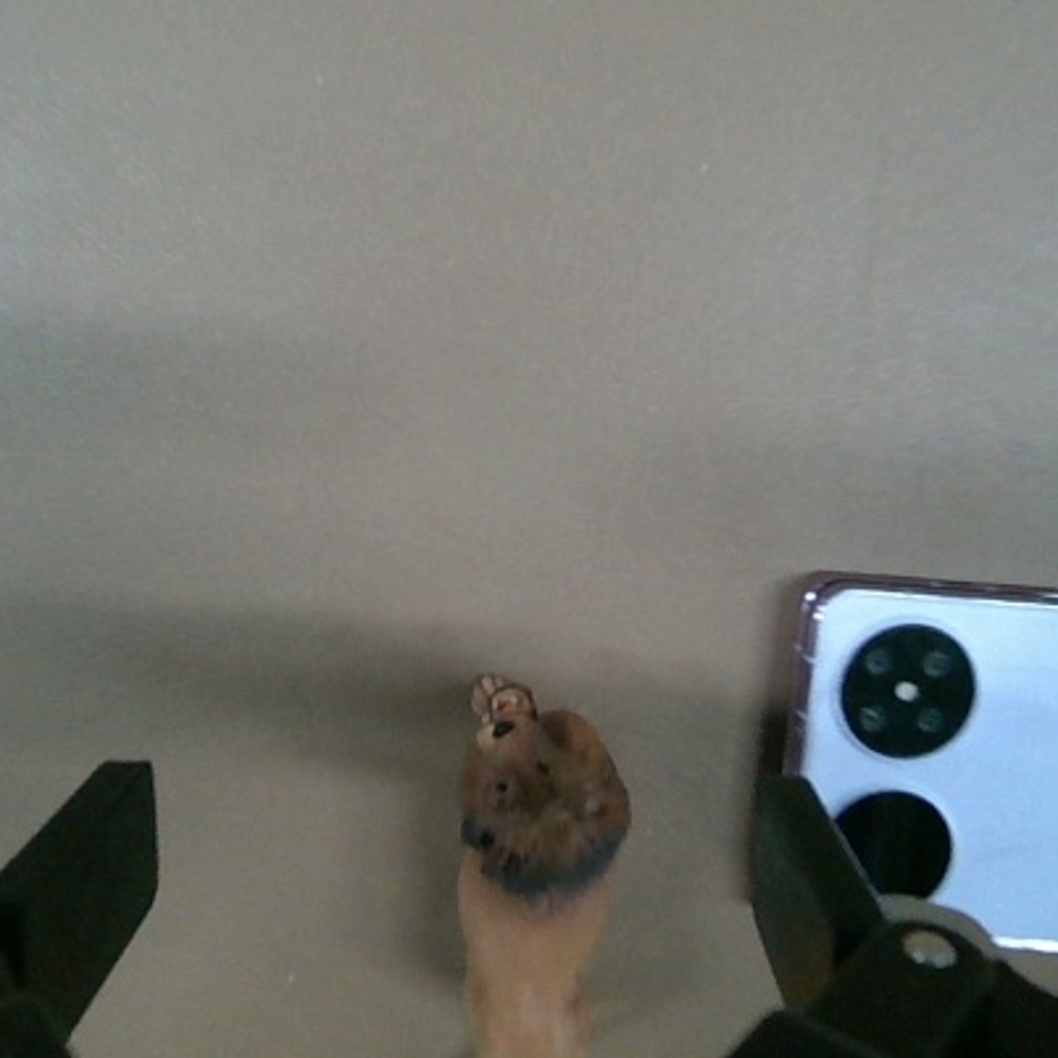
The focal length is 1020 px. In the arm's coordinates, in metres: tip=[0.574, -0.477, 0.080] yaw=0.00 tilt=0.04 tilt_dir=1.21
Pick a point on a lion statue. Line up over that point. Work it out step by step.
Lion statue: at (540, 846)
Where the gripper would land: (462, 788)
Offset right in the picture ≈ 0.013 m
Offset up in the picture ≈ -0.008 m
Picture right, in the arm's axes = (cos(yaw), sin(yaw)) = (cos(0.00), sin(0.00)) = (1.000, 0.000)
Picture up, in the arm's axes = (-sin(yaw), cos(yaw)) = (0.000, 1.000)
Move = offset right × picture right + offset up × picture up = 0.013 × (1.000, 0.000) + (-0.008) × (0.000, 1.000) = (0.013, -0.008) m
Goal = tip + move = (0.574, -0.477) + (0.013, -0.008) = (0.587, -0.485) m
Length of the move = √(0.013² + (-0.008)²) = 0.015 m
Already lined up (within 0.02 m)? 0.015 < 0.02, so yes
